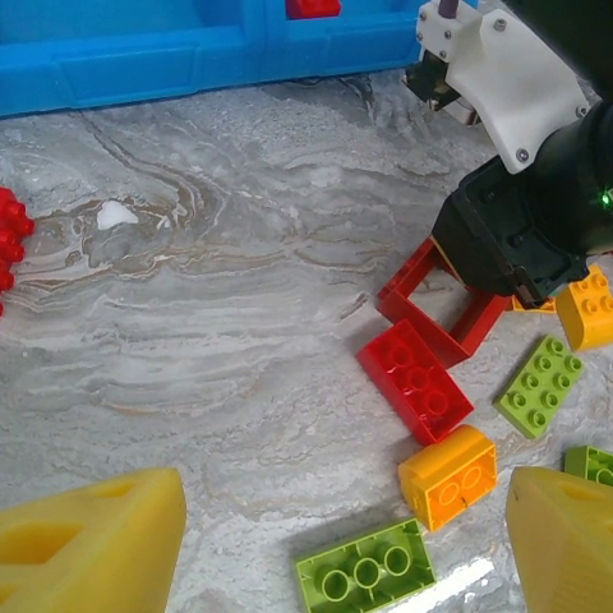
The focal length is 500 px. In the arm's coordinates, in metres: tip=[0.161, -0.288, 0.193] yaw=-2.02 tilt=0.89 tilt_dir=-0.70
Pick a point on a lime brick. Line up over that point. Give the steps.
Lime brick: pixel (364, 562)
Spot straight below the gripper: (244, 512)
Error right in the image ≈ 0.056 m
Error up in the image ≈ -0.023 m
Image right, in the arm's axes = (cos(yaw), sin(yaw)) = (cos(-2.02), sin(-2.02)) = (-0.434, -0.901)
Image up, in the arm's axes = (-sin(yaw), cos(yaw)) = (0.901, -0.434)
Move = error right * image right + error up * image up = 0.056 * (-0.434, -0.901) + (-0.023) * (0.901, -0.434) = (-0.045, -0.040) m
New position = tip + move = (0.161, -0.288) + (-0.045, -0.040) = (0.116, -0.328) m
Distance to move = sqrt((-0.045)^2 + (-0.040)^2) = 0.060 m
Lined up before the move (within 0.02 m)? 0.060 >= 0.02, so no
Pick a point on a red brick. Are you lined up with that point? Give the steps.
Red brick: pixel (415, 378)
Spot straight below the gripper: (244, 512)
Error right in the image ≈ 0.087 m
Error up in the image ≈ 0.069 m
Image right, in the arm's axes = (cos(yaw), sin(yaw)) = (cos(-2.02), sin(-2.02)) = (-0.434, -0.901)
Image up, in the arm's axes = (-sin(yaw), cos(yaw)) = (0.901, -0.434)
Move = error right * image right + error up * image up = 0.087 * (-0.434, -0.901) + 0.069 * (0.901, -0.434) = (0.024, -0.108) m
New position = tip + move = (0.161, -0.288) + (0.024, -0.108) = (0.185, -0.396) m
Distance to move = sqrt(0.024^2 + (-0.108)^2) = 0.111 m
Lined up (within 0.02 m)? 0.111 >= 0.02, so no
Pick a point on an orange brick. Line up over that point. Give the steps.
Orange brick: pixel (447, 476)
Spot straight below the gripper: (244, 512)
Error right in the image ≈ 0.095 m
Error up in the image ≈ 0.016 m
Image right, in the arm's axes = (cos(yaw), sin(yaw)) = (cos(-2.02), sin(-2.02)) = (-0.434, -0.901)
Image up, in the arm's axes = (-sin(yaw), cos(yaw)) = (0.901, -0.434)
Move = error right * image right + error up * image up = 0.095 * (-0.434, -0.901) + 0.016 * (0.901, -0.434) = (-0.027, -0.093) m
New position = tip + move = (0.161, -0.288) + (-0.027, -0.093) = (0.134, -0.381) m
Distance to move = sqrt((-0.027)^2 + (-0.093)^2) = 0.097 m
Lined up before the move (within 0.02 m)? 0.097 >= 0.02, so no
